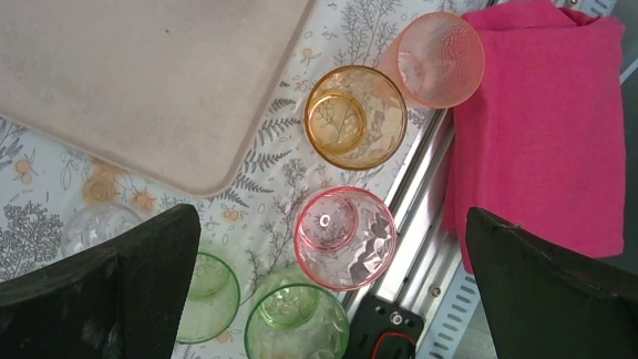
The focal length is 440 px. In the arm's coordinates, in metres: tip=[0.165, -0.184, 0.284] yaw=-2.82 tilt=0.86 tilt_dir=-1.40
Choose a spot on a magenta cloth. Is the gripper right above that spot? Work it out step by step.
Magenta cloth: pixel (538, 154)
Where the gripper would land: (283, 174)
Gap right in the picture ~ 0.243 m
Gap up in the picture ~ 0.018 m
Picture right, in the arm's axes = (cos(yaw), sin(yaw)) = (cos(-2.82), sin(-2.82)) = (-0.949, -0.316)
Picture up, in the arm's axes = (-sin(yaw), cos(yaw)) = (0.316, -0.949)
Move = gap right * picture right + gap up * picture up = 0.243 * (-0.949, -0.316) + 0.018 * (0.316, -0.949) = (-0.225, -0.094) m
New position = tip + move = (0.165, -0.184) + (-0.225, -0.094) = (-0.060, -0.278) m
Length of the move = sqrt((-0.225)**2 + (-0.094)**2) = 0.244 m
Lined up (within 0.02 m)? 0.244 >= 0.02, so no
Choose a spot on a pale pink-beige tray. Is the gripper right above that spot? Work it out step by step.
Pale pink-beige tray: pixel (140, 16)
Where the gripper would land: (283, 174)
Gap right in the picture ~ -0.131 m
Gap up in the picture ~ 0.146 m
Picture right, in the arm's axes = (cos(yaw), sin(yaw)) = (cos(-2.82), sin(-2.82)) = (-0.949, -0.316)
Picture up, in the arm's axes = (-sin(yaw), cos(yaw)) = (0.316, -0.949)
Move = gap right * picture right + gap up * picture up = -0.131 * (-0.949, -0.316) + 0.146 * (0.316, -0.949) = (0.170, -0.097) m
New position = tip + move = (0.165, -0.184) + (0.170, -0.097) = (0.335, -0.281) m
Length of the move = sqrt(0.170**2 + (-0.097)**2) = 0.196 m
Lined up (within 0.02 m)? 0.196 >= 0.02, so no
